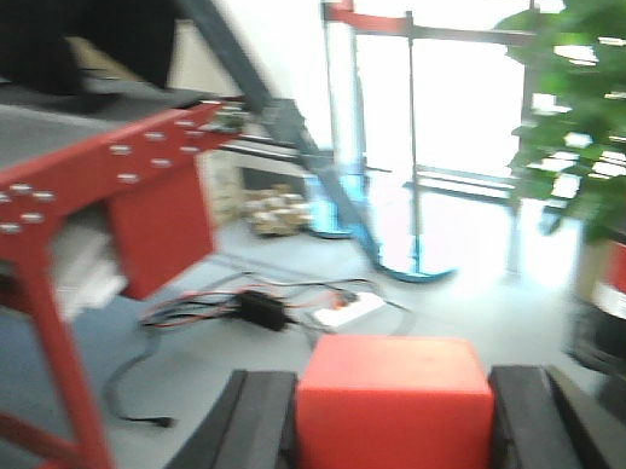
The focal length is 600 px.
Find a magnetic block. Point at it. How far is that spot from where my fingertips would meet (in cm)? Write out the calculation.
Where the fingertips would meet: pixel (385, 391), depth ≈ 12.0 cm
Magnetic block: pixel (393, 410), depth ≈ 9.2 cm
Ahead = object depth - fingertip depth = 9.2 - 12.0 = -2.8 cm
Right of the fingertips ≈ 0.1 cm
Down from the fingertips ≈ -0.4 cm
Distance = √(ahead² + right² + down²) = √((-2.8)² + 0.1² + (-0.4)²) = 2.8 cm
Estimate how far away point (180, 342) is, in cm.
186.5
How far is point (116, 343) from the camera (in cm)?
185.5
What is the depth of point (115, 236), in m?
1.13
